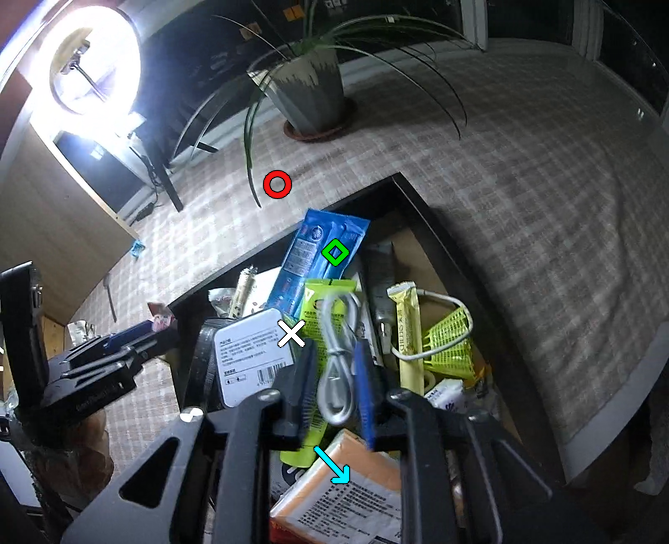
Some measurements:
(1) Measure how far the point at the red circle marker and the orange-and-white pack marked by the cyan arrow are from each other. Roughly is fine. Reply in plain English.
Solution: Between the point at the red circle marker and the orange-and-white pack marked by the cyan arrow, the distance is 34cm.
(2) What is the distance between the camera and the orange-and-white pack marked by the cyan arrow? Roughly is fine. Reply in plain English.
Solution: The estimated depth of the orange-and-white pack marked by the cyan arrow from the camera is 12cm.
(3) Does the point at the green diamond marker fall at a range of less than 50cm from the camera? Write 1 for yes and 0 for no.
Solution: 1
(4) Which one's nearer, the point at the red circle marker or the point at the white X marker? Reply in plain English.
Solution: Of the two, the point at the red circle marker and the point at the white X marker, the one nearest the camera is the point at the white X marker.
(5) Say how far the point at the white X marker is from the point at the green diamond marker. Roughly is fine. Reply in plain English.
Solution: Between the point at the white X marker and the point at the green diamond marker, the distance is 8cm.
